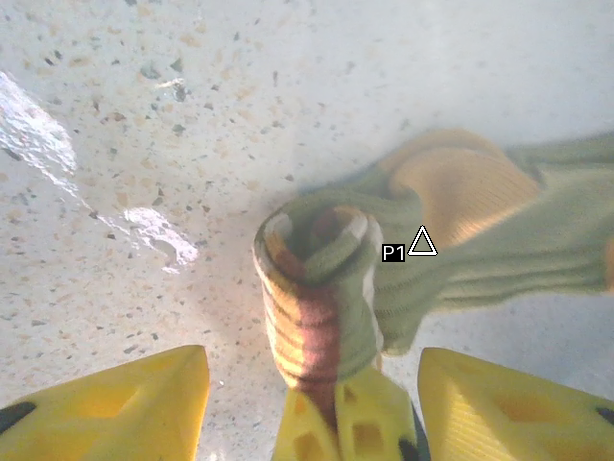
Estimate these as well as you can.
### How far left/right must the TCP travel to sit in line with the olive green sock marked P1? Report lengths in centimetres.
3.9 centimeters to the right

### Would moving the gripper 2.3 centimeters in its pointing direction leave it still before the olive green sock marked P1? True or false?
true

